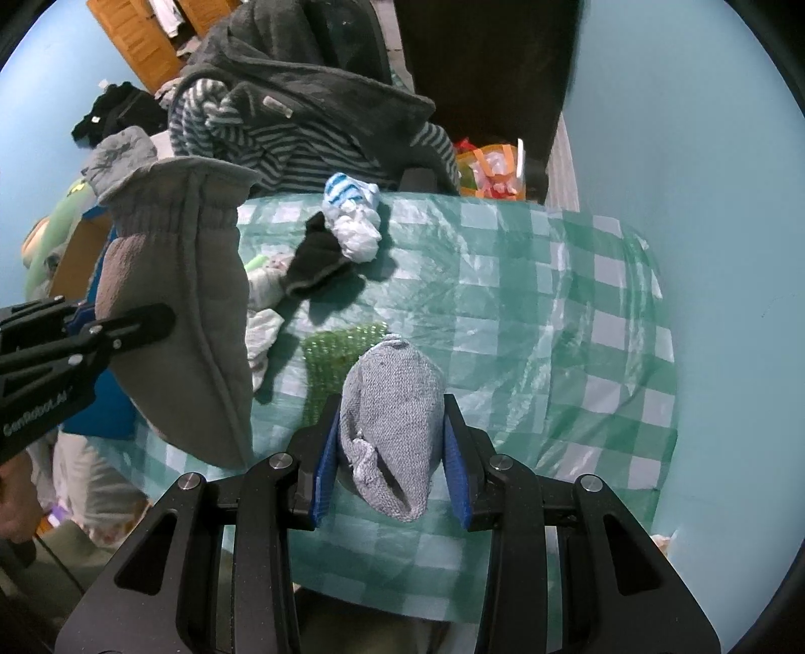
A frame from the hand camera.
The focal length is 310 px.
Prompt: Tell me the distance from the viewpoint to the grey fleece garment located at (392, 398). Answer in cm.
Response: 9.3 cm

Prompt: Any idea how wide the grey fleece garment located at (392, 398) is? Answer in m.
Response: 0.034 m

